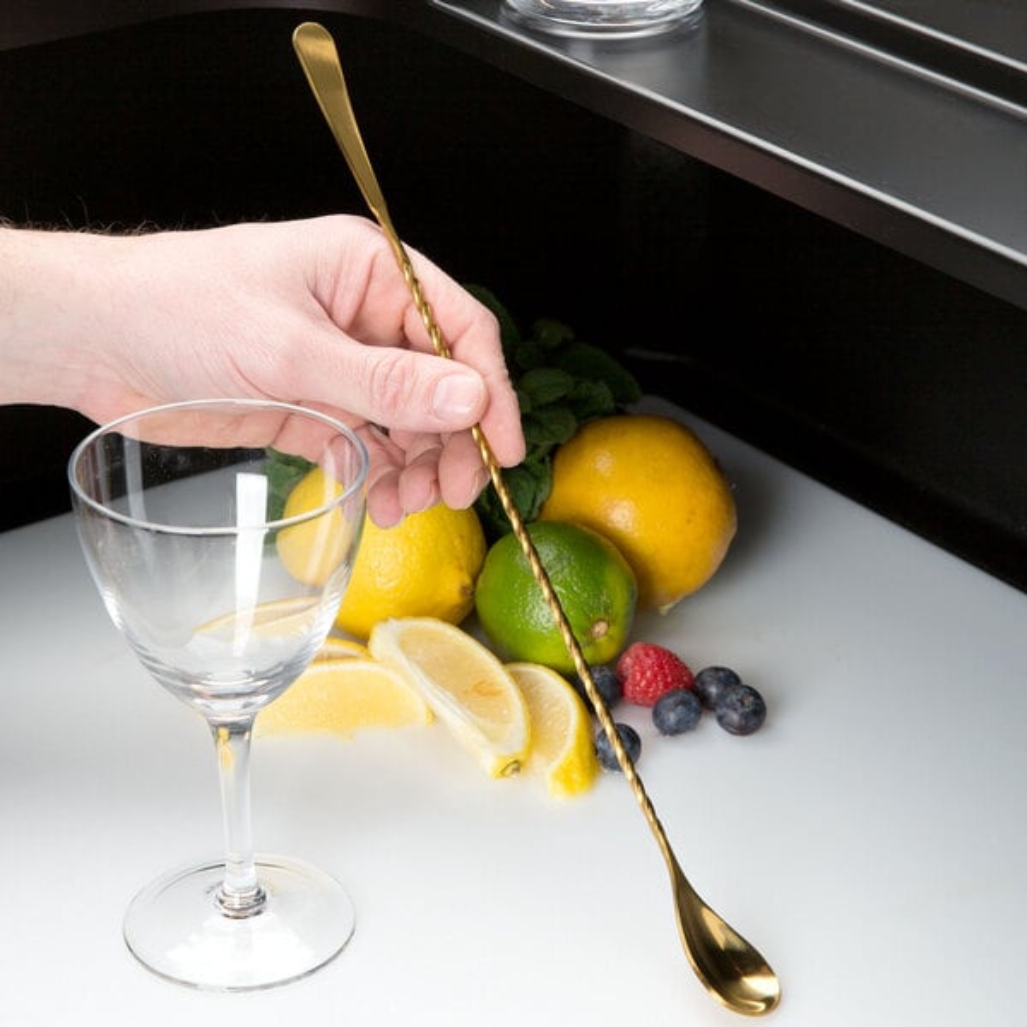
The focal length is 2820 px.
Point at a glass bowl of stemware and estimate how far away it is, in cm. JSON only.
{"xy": [228, 642], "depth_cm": 77.0}
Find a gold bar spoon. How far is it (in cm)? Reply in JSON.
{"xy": [697, 920], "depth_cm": 80.2}
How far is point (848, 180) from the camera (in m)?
0.773
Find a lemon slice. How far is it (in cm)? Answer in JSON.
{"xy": [344, 700], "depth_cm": 89.9}
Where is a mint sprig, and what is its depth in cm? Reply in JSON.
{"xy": [550, 403], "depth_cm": 96.9}
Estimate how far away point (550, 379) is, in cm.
96.7
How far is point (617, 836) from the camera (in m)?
0.852
